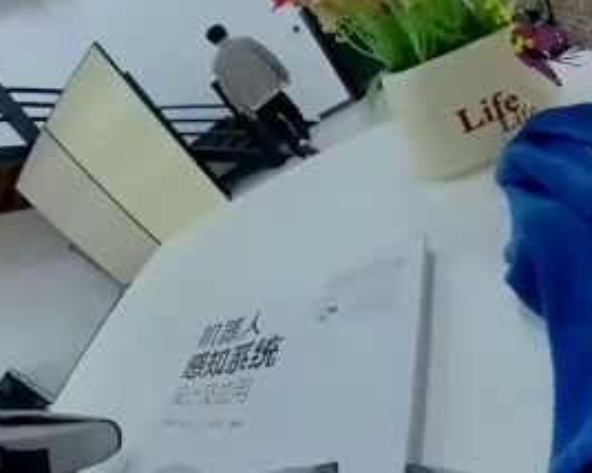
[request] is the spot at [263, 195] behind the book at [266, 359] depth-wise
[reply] yes
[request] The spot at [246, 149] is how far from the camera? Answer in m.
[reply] 4.657 m
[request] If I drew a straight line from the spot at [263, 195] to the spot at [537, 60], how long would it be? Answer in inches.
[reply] 15.6 in
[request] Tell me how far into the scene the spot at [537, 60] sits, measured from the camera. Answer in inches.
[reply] 5.5 in
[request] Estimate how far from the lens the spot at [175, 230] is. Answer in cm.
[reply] 284.2 cm
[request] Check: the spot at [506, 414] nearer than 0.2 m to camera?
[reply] yes
